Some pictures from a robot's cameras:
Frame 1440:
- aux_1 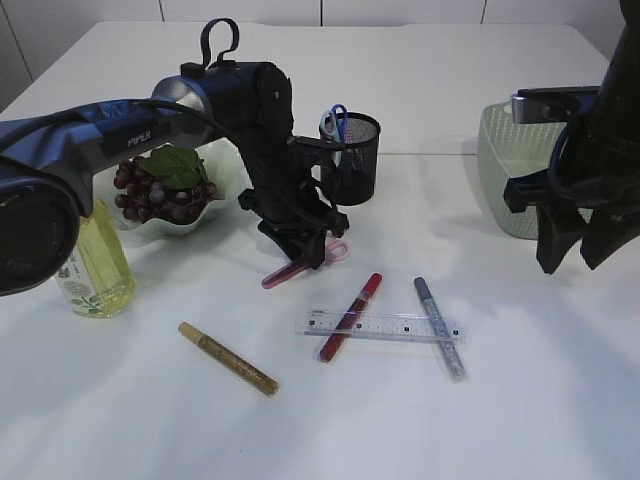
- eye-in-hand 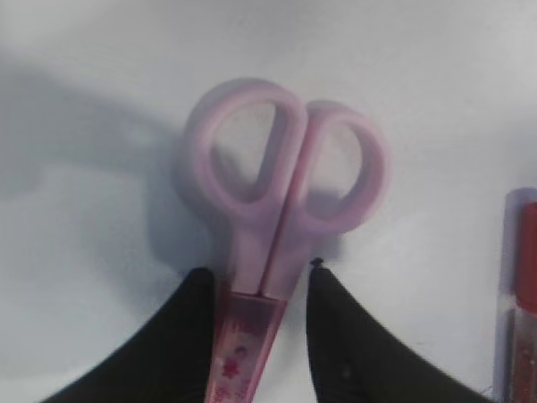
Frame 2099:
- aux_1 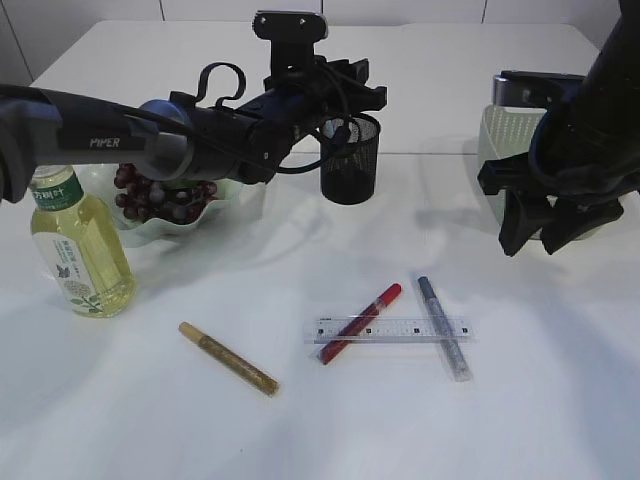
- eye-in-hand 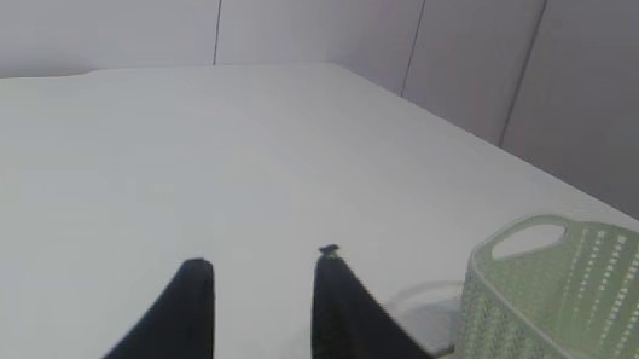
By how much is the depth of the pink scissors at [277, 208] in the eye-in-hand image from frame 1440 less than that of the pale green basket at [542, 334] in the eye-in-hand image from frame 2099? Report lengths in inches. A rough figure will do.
6 inches
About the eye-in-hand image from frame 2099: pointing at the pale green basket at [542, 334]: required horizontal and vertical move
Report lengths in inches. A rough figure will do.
5 inches to the right and 4 inches down
